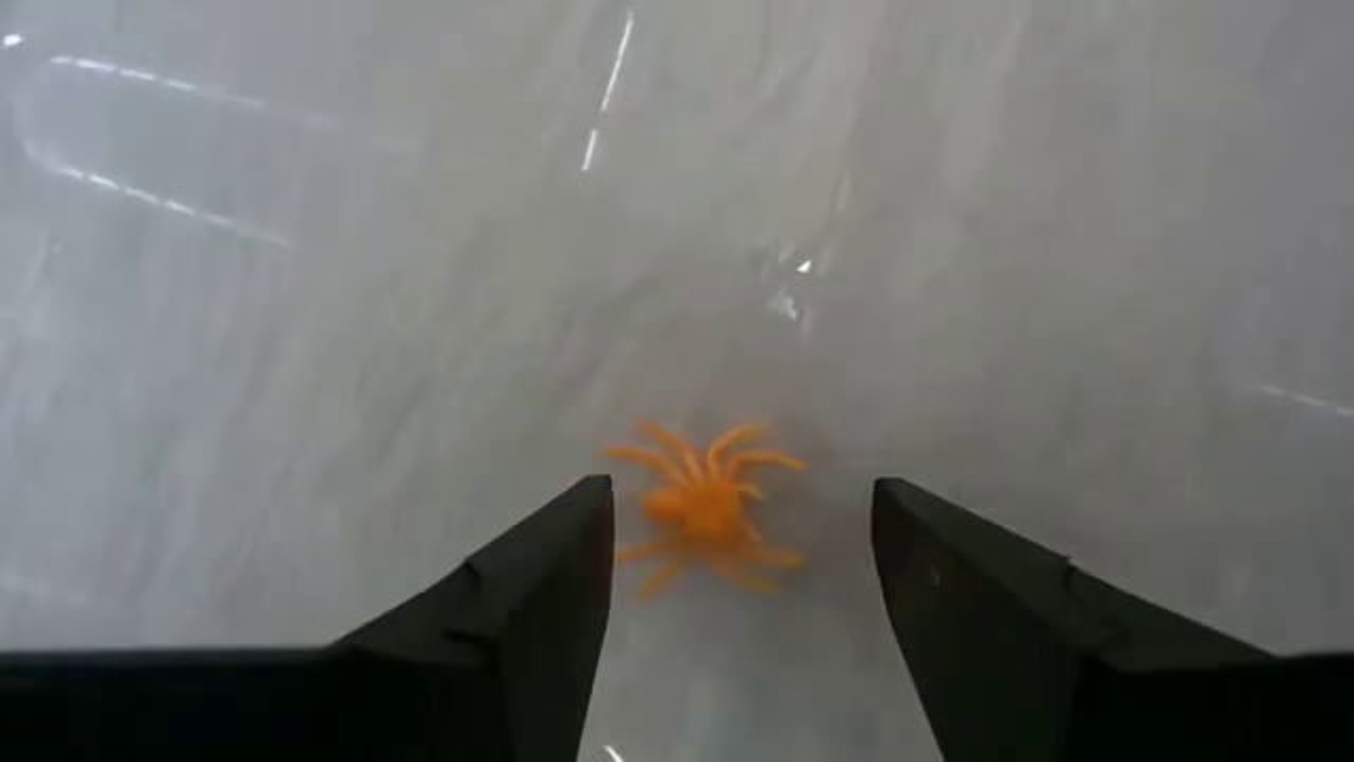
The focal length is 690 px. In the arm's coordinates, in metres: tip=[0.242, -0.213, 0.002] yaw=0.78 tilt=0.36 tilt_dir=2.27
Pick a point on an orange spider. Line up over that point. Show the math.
Orange spider: pixel (705, 504)
Going straight down, the gripper lands at: (743, 503)
Error right in the image ≈ -0.007 m
Error up in the image ≈ 0.000 m
Image right, in the arm's axes = (cos(yaw), sin(yaw)) = (cos(0.78), sin(0.78)) = (0.711, 0.703)
Image up, in the arm's axes = (-sin(yaw), cos(yaw)) = (-0.703, 0.711)
Move = error right × image right + error up × image up = -0.007 × (0.711, 0.703) + 0.000 × (-0.703, 0.711) = (-0.005, -0.005) m
Target = tip + move = (0.242, -0.213) + (-0.005, -0.005) = (0.237, -0.218) m
Length of the move = √((-0.005)² + (-0.005)²) = 0.007 m
Lined up before the move (within 0.02 m)? 0.007 < 0.02, so yes
